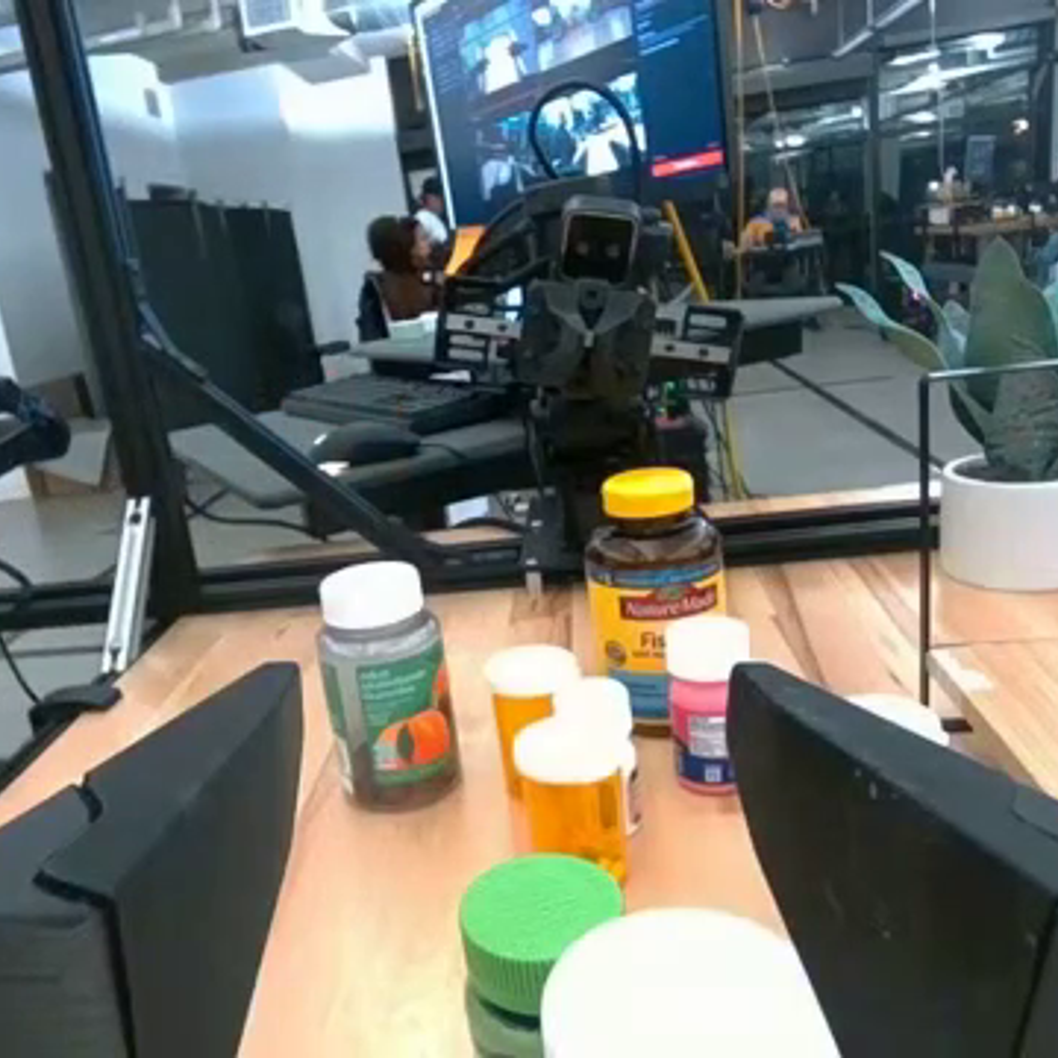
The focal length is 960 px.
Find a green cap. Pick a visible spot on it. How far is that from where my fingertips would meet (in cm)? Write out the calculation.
Where the fingertips would meet: pixel (535, 698), depth ≈ 10.9 cm
Green cap: pixel (548, 918), depth ≈ 25.1 cm
Ahead = object depth - fingertip depth = 25.1 - 10.9 = 14.2 cm
Right of the fingertips ≈ 1.7 cm
Down from the fingertips ≈ 8.2 cm
Distance = √(ahead² + right² + down²) = √(14.2² + 1.7² + 8.2²) = 16.5 cm
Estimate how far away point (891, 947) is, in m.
0.076
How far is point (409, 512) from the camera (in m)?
0.970
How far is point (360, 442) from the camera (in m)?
1.016
